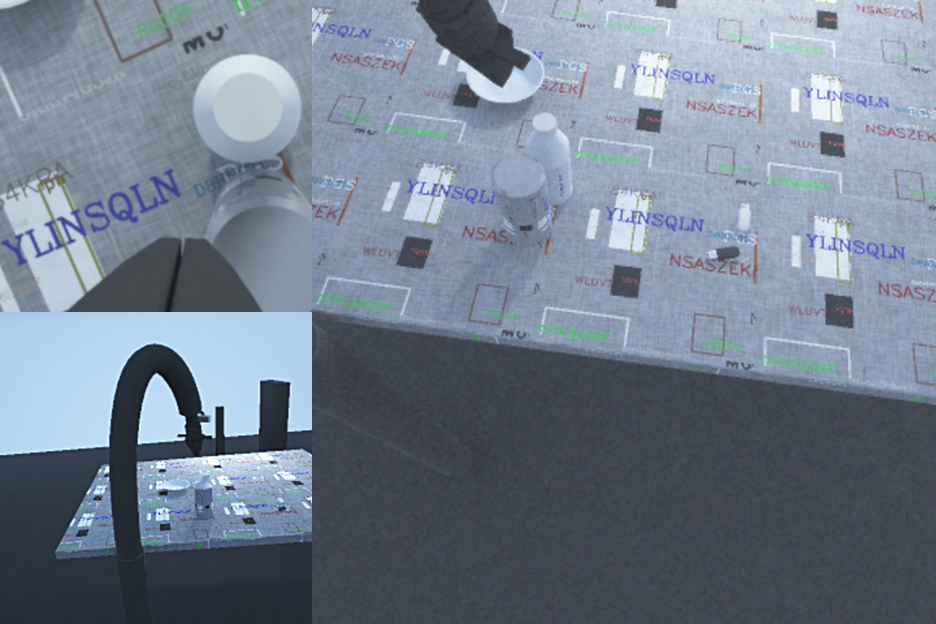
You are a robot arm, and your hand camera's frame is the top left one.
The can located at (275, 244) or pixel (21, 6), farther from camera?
pixel (21, 6)
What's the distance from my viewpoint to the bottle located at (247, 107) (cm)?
19.2
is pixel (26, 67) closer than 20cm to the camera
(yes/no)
no
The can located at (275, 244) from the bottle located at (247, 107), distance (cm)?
6.7
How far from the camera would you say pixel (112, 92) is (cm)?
34.4
